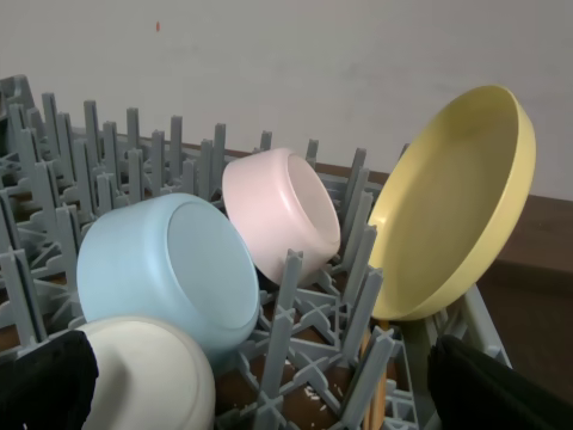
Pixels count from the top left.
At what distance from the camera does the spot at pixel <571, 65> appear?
542mm.
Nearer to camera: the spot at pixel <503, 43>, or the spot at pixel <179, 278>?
The spot at pixel <179, 278>.
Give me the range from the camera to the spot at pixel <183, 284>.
193mm.
